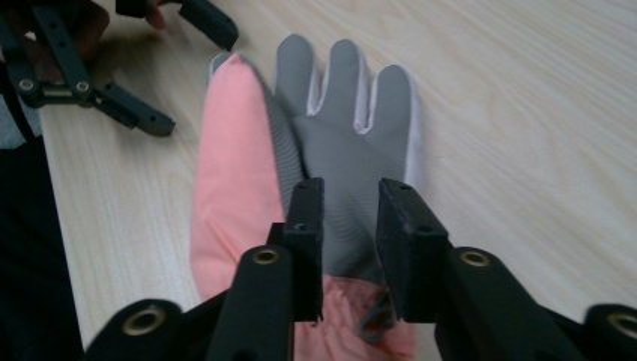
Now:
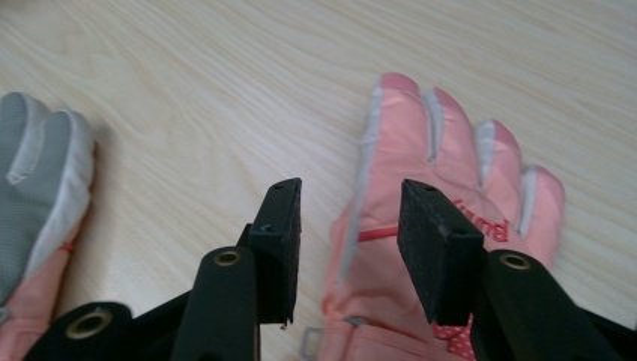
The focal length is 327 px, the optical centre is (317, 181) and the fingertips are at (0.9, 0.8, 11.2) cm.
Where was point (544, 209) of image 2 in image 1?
out of view
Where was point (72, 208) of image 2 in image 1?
[416, 173]
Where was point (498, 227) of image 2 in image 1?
out of view
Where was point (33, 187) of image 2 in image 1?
[380, 141]
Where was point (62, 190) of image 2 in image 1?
[410, 150]
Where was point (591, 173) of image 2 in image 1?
out of view
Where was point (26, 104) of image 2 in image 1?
[357, 51]
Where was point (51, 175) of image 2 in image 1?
[398, 132]
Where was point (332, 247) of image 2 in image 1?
out of view
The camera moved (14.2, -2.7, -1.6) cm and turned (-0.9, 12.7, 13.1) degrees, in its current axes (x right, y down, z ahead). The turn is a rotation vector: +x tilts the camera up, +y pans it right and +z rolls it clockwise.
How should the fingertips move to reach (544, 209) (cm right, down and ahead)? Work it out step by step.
Same point in image 1: out of view, so can't triangulate
Estimated depth ≈ 16.8 cm
Right of the camera ≈ 11.8 cm
Down from the camera ≈ 1.5 cm
Offset = (right, down, depth) − fingertips = (11.8, 1.5, 16.8) − (0.9, 0.8, 11.2) = (10.9, 0.7, 5.6) cm
Between the fingers? no
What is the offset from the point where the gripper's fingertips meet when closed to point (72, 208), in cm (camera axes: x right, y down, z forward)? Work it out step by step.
Same point in image 1: (416, 173)
Lens distortion: small
With the camera's turn undone = (416, 173) rotated by (0.9, -12.7, -13.1) degrees = (337, 155)
Parallax in x = 337 − 72 = 265 px
Pixels from centre = 337 − 317 = 20 px
Depth = (focal length × move right − pixels from centre × move ahead) / parallax = (327 × 14.2 − 20 × (-1.6)) / 265 = (4643.4 − (-32)) / 265 = 4675.4 / 265 = 17.6 cm
Right of the camera = (x − centre x) × depth / focal length = (72 − 317) × 17.6 / 327 = -13.2 cm
Down from the camera = (y − centre y) × depth / focal length = (208 − 181) × 17.6 / 327 = 1.5 cm
Offset = (right, down, depth) − fingertips = (-13.2, 1.5, 17.6) − (0.9, 0.8, 11.2) = (-14.1, 0.7, 6.4) cm
Between the fingers? no
